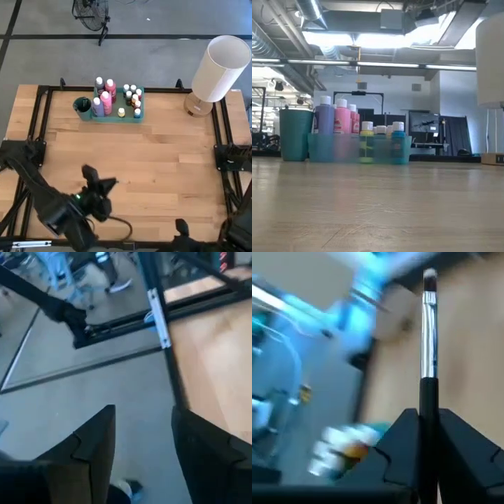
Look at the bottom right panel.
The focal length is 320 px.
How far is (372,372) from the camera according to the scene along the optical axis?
77.8 cm

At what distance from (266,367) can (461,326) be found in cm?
412.2

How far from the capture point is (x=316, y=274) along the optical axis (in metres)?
0.602

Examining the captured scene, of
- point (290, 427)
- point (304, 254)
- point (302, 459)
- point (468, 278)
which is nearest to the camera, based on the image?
point (304, 254)

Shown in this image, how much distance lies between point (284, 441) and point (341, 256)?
2764 millimetres

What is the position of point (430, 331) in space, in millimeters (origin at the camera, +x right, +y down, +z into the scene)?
(18, -16, 107)

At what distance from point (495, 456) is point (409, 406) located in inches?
21.81

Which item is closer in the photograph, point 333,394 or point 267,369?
point 333,394

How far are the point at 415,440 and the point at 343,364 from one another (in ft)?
9.005

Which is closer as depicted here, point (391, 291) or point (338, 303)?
point (338, 303)

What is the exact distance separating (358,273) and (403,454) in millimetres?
583

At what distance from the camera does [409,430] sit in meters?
0.086

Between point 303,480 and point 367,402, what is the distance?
6.621 feet

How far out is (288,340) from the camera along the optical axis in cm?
419.3

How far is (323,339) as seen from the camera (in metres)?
3.349

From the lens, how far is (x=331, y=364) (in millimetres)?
2974

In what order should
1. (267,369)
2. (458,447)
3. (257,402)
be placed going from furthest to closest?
1. (267,369)
2. (257,402)
3. (458,447)

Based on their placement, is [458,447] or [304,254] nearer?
[458,447]

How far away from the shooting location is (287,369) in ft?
12.451

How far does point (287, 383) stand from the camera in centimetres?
364.6

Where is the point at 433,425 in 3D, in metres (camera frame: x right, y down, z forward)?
(0.017, 0.014, 0.096)

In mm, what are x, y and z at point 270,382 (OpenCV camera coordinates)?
(-1347, 52, 4074)

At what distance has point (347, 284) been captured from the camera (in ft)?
2.034
